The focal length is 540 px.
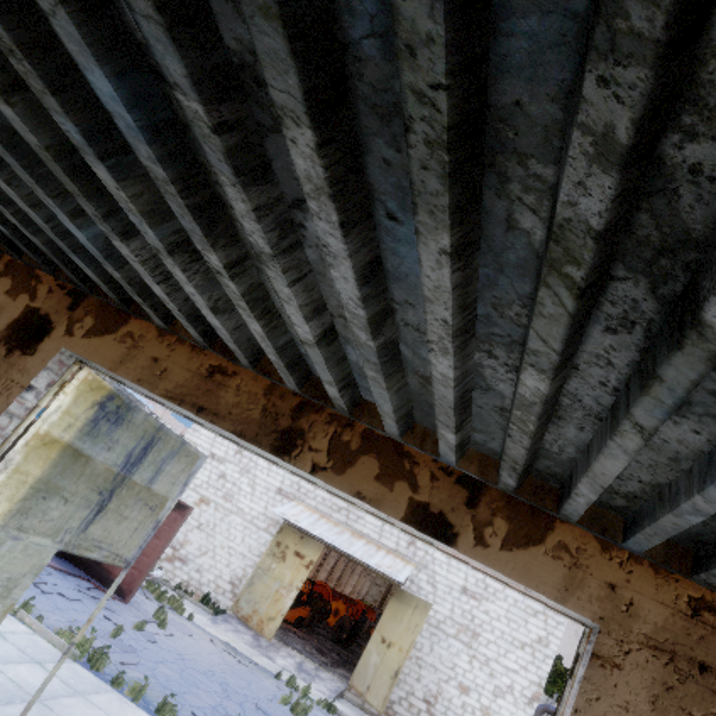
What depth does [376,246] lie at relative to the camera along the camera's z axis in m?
2.63

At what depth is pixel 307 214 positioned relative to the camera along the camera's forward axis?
276 centimetres

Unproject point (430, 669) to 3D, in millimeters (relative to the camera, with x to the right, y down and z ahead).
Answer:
(2798, 11774, 19964)

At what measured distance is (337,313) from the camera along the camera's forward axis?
3578mm

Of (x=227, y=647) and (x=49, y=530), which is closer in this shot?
(x=49, y=530)

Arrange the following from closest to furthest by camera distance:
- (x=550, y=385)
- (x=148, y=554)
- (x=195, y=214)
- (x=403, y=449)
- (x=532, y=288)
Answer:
(x=532, y=288), (x=550, y=385), (x=195, y=214), (x=403, y=449), (x=148, y=554)

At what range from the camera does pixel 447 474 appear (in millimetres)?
4518

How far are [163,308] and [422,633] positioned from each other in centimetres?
1934

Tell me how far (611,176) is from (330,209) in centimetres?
120

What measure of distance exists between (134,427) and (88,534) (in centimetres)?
139

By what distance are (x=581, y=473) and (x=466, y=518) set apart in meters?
1.29

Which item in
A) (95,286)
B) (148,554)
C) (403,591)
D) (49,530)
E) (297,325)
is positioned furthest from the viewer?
(403,591)

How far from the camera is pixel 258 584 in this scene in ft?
73.4

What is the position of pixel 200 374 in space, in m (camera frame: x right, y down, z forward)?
(-1.48, 0.17, 5.42)

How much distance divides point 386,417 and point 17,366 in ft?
12.7

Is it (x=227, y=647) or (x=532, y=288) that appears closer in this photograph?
(x=532, y=288)

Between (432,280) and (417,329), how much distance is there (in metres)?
0.85

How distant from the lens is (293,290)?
3247 mm

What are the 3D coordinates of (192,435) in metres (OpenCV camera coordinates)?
(-7.61, 3.68, 26.50)

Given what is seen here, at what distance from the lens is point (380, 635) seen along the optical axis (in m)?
20.5

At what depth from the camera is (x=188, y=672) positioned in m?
13.3

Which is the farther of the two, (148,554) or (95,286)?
(148,554)

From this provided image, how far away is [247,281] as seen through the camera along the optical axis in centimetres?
370
